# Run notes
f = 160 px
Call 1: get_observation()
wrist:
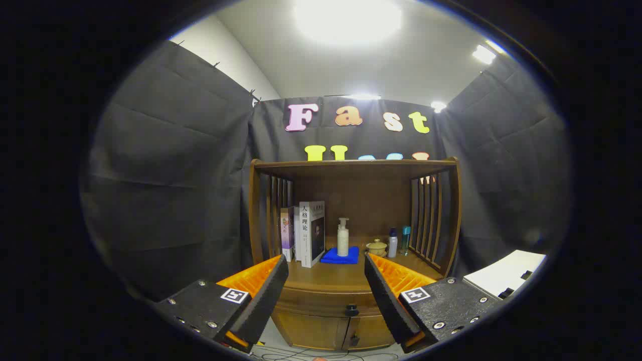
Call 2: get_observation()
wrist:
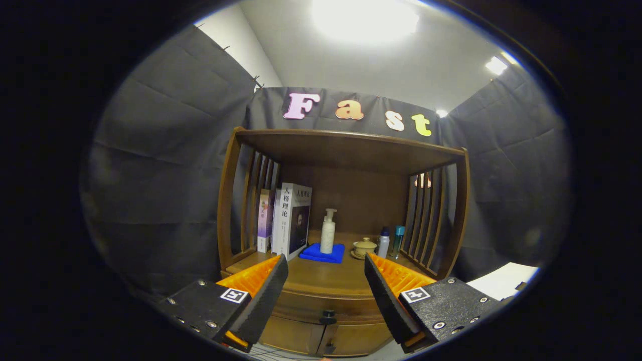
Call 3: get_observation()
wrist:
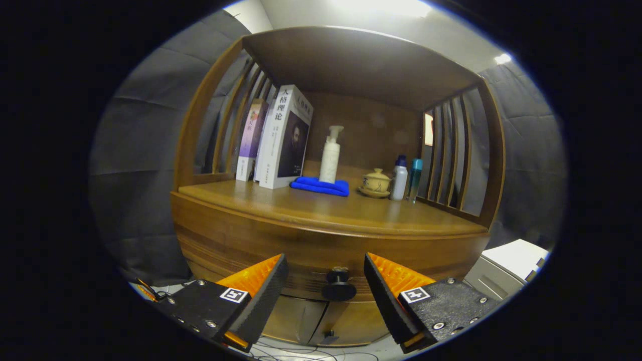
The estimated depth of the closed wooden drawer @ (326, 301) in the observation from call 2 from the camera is 27 centimetres.
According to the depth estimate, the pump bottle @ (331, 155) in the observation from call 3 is 41 centimetres from the camera.
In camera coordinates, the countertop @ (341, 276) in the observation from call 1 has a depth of 44 centimetres.
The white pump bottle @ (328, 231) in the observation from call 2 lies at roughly 52 centimetres from the camera.
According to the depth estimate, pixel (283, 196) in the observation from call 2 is 44 centimetres from the camera.
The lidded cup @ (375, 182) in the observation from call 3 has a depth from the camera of 40 centimetres.
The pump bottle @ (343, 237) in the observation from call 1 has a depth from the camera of 59 centimetres.
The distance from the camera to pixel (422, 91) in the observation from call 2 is 191 centimetres.
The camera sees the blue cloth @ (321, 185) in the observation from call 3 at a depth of 38 centimetres.
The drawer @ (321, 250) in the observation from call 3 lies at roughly 17 centimetres from the camera.
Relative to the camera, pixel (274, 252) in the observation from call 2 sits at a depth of 48 centimetres.
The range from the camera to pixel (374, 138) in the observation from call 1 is 126 centimetres.
